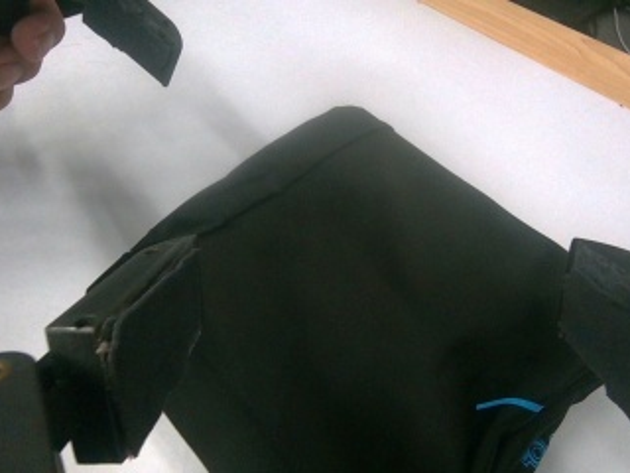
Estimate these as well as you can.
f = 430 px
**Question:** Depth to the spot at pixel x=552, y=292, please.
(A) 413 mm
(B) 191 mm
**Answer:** (B) 191 mm

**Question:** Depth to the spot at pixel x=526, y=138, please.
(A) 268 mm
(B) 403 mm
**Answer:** (A) 268 mm

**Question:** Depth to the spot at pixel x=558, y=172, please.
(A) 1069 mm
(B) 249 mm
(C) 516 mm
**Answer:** (B) 249 mm

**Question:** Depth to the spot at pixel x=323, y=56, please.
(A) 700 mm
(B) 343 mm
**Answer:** (B) 343 mm

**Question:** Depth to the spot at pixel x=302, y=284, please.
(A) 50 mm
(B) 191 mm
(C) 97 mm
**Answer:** (B) 191 mm

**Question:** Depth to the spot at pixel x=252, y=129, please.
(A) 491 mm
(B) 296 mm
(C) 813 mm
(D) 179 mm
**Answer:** (B) 296 mm

